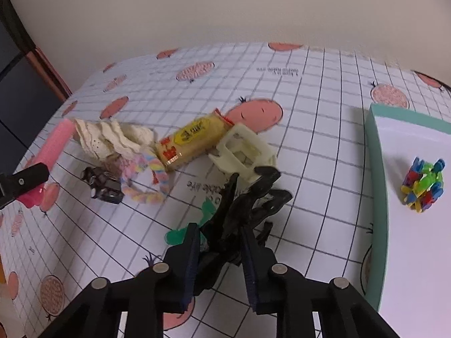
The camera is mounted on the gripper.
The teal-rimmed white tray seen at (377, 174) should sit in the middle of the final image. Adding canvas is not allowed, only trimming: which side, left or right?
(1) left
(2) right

(1) left

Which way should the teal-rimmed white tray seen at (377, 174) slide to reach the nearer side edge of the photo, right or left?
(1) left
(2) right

(2) right

